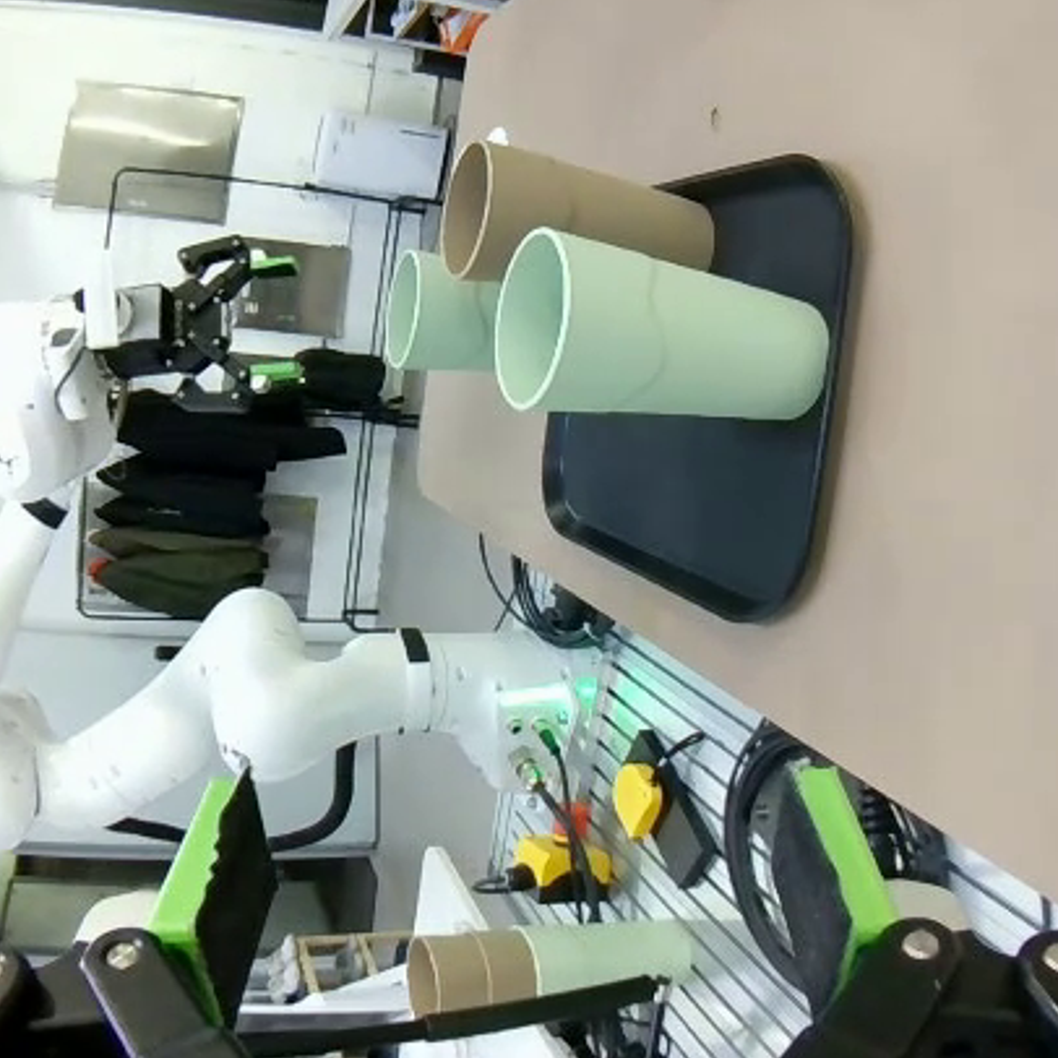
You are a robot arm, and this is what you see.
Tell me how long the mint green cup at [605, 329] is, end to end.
Around 173 mm.
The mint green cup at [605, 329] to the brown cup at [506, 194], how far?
Around 146 mm.
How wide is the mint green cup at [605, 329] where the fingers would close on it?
Around 71 mm.
